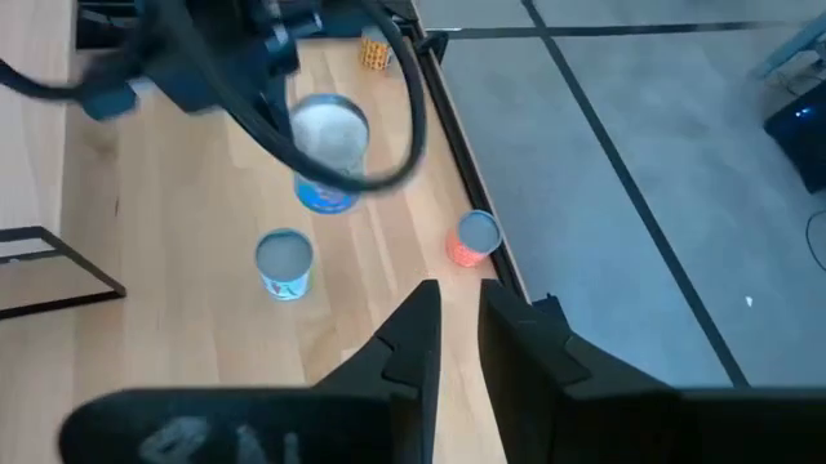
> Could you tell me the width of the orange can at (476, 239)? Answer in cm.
8.1 centimetres
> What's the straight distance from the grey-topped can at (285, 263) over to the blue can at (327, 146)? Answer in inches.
7.5 inches
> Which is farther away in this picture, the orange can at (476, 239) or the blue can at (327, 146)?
the orange can
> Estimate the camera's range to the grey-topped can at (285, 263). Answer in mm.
472 millimetres
